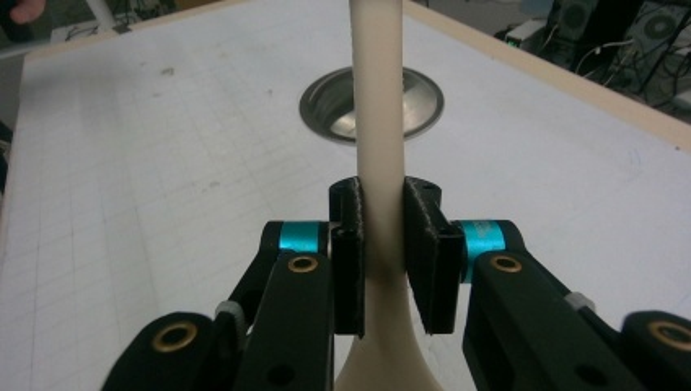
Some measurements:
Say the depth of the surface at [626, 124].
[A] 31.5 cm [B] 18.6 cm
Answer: [A] 31.5 cm
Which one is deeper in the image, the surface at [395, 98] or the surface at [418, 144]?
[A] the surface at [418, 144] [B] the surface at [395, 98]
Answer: [A] the surface at [418, 144]
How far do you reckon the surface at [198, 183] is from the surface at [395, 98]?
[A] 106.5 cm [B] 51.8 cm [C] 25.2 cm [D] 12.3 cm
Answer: [C] 25.2 cm
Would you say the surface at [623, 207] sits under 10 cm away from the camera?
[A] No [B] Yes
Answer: [A] No
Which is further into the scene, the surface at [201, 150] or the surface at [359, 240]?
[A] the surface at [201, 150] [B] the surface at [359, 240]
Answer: [A] the surface at [201, 150]
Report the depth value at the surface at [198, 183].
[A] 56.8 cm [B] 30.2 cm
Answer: [B] 30.2 cm
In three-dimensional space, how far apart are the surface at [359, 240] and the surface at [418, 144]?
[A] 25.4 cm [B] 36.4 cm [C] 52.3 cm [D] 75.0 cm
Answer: [A] 25.4 cm
